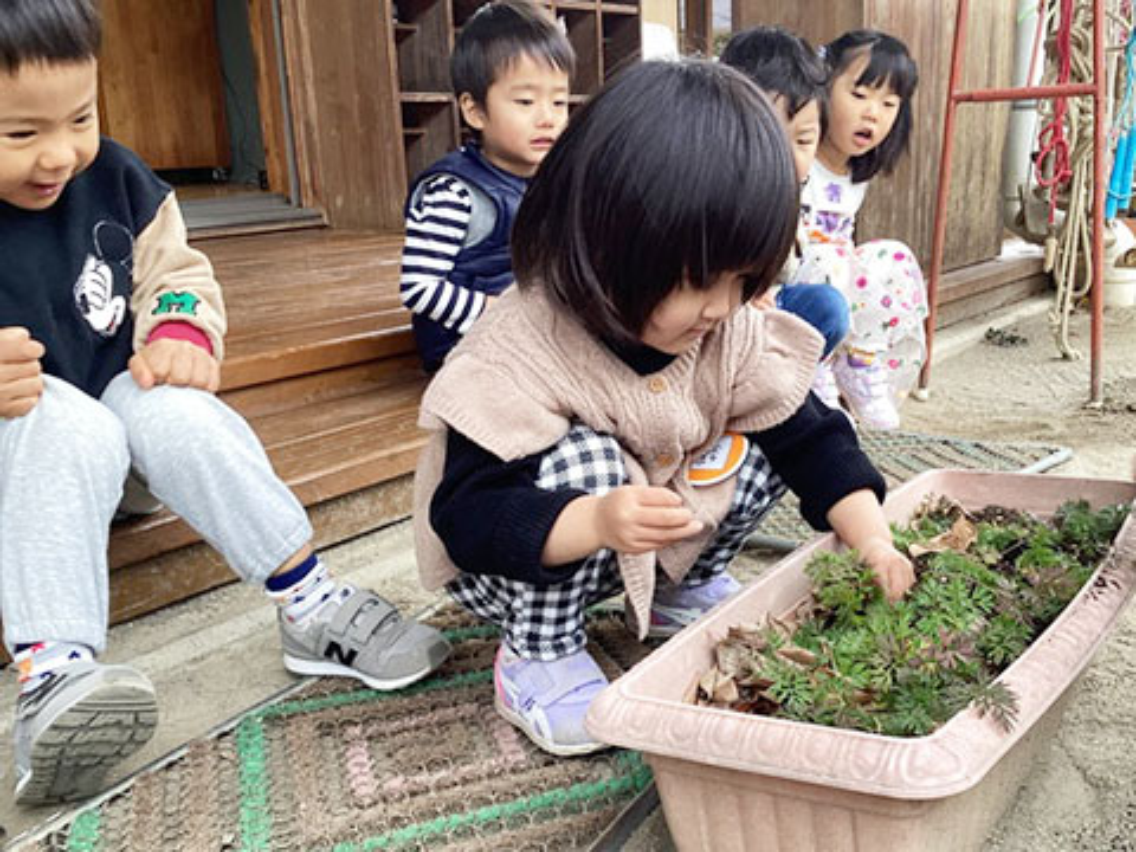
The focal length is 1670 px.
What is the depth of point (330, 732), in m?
1.50
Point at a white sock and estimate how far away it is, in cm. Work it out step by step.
Pixel: (311, 595)
Opposite edges: (280, 607), (349, 583)
Apparent size = √((349 - 280)² + (607 - 583)²) = 73 px
Physical size ≈ 6.8 cm
Distance = focal length · physical size / apparent size = 1670 · 6.8 / 73 = 155.6 cm
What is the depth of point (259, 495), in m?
1.50
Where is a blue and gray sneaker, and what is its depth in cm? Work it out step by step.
Pixel: (79, 730)
Opposite edges: (17, 789), (140, 673)
Apparent size = √((140 - 17)² + (789 - 673)²) = 169 px
Physical size ≈ 13.7 cm
Distance = focal length · physical size / apparent size = 1670 · 13.7 / 169 = 135.4 cm
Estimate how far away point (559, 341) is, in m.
1.42
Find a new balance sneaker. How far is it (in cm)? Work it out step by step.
Pixel: (363, 642)
Opposite edges: (280, 635), (448, 652)
Apparent size = √((448 - 280)² + (652 - 635)²) = 169 px
Physical size ≈ 15.8 cm
Distance = focal length · physical size / apparent size = 1670 · 15.8 / 169 = 156.1 cm
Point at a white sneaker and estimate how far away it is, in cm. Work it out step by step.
Pixel: (867, 391)
Opposite edges: (843, 356), (891, 427)
Apparent size = √((891 - 843)² + (427 - 356)²) = 86 px
Physical size ≈ 12.0 cm
Distance = focal length · physical size / apparent size = 1670 · 12.0 / 86 = 233.0 cm
